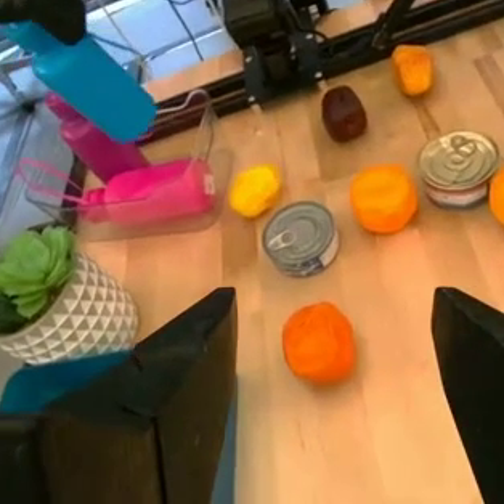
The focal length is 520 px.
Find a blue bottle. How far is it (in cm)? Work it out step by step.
Position in the image: (77, 69)
Opposite edges: (59, 93), (102, 50)
Span in pixels = √((102 - 59)² + (93 - 50)²) = 61 px
Physical span ≈ 6.5 cm
Depth = focal length × physical span / span in pixels = 520 × 6.5 / 61 = 55.4 cm
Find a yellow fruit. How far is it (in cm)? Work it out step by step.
Position in the image: (256, 185)
Opposite edges: (230, 202), (280, 180)
Span in pixels = √((280 - 230)² + (202 - 180)²) = 55 px
Physical span ≈ 7.1 cm
Depth = focal length × physical span / span in pixels = 520 × 7.1 / 55 = 67.1 cm
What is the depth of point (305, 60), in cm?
80.3
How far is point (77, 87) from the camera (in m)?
0.55
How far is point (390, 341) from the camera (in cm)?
51.9
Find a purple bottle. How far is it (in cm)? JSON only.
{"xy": [109, 158], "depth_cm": 73.2}
